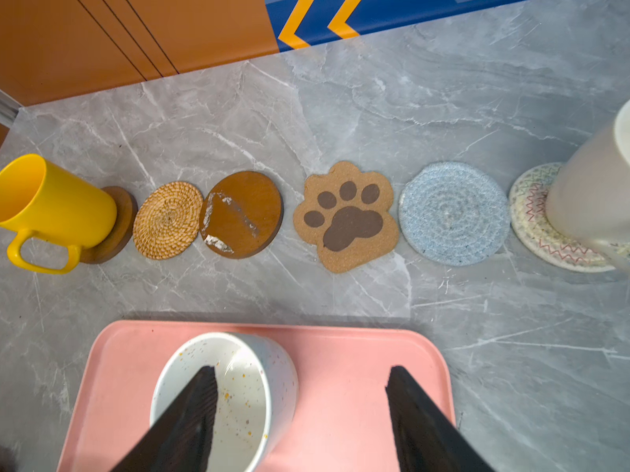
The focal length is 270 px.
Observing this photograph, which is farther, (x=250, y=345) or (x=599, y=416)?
(x=599, y=416)

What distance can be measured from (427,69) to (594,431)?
38.1cm

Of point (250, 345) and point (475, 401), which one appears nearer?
point (250, 345)

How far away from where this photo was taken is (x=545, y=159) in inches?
11.27

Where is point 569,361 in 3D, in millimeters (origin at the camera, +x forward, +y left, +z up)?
(229, -210, -97)

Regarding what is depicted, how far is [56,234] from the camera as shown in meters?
0.30

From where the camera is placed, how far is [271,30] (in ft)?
1.38

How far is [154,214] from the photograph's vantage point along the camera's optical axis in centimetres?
35.9

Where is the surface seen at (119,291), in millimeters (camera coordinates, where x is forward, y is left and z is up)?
(336, 253, -67)

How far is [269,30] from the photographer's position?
16.56 inches

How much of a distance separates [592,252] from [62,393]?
0.57m

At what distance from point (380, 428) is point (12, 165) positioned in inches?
18.43

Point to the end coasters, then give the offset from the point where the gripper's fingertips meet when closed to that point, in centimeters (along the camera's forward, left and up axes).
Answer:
(454,212), offset (18.4, -14.9, 7.1)

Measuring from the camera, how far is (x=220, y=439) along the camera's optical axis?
9.01 inches

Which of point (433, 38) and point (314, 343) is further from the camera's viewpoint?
point (433, 38)

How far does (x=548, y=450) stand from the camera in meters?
0.21

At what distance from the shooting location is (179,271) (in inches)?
12.92

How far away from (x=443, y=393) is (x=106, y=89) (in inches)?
28.89
